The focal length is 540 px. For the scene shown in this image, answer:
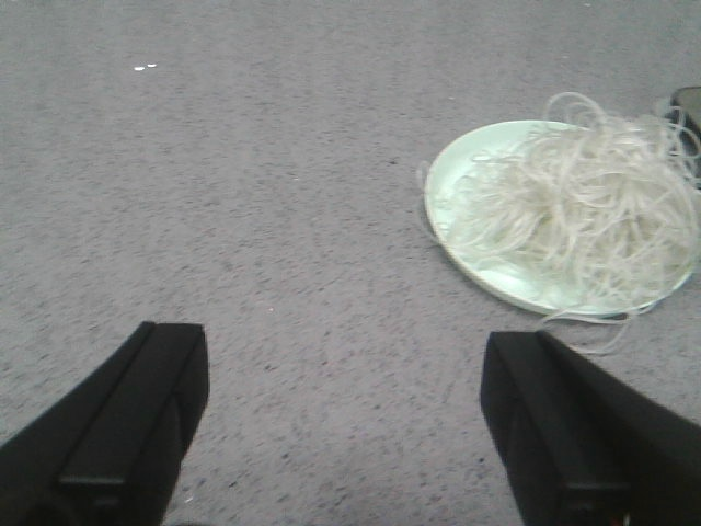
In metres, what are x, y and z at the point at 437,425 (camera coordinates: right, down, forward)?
(0.047, 0.102, 0.295)

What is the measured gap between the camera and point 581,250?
13.31 inches

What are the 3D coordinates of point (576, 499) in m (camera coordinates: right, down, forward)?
(0.031, 0.035, 0.073)

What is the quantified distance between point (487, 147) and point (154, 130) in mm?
278

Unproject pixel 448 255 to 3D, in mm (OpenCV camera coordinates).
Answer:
(64, 11, 353)

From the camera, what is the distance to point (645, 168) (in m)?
0.320

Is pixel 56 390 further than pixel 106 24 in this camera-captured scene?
No

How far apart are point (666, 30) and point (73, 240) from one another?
23.88 inches

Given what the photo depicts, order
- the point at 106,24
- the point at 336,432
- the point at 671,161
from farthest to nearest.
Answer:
the point at 106,24, the point at 671,161, the point at 336,432

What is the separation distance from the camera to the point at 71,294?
0.348 meters

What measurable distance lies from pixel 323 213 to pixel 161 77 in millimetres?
237

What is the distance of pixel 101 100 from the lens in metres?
0.485

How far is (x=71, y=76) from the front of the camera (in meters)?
0.510

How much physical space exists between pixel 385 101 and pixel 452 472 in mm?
323

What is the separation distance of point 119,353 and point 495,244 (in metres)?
0.296

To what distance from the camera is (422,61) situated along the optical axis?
1.741 ft

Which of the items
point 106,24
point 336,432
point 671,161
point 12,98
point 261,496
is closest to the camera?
point 261,496

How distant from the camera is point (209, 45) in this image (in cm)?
54.8

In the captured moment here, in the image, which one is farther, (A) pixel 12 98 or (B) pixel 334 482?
(A) pixel 12 98

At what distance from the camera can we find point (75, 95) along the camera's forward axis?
48.9cm

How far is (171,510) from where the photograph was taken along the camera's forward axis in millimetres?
266

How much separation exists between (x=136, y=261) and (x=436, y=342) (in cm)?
20.7

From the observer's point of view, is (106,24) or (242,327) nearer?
(242,327)
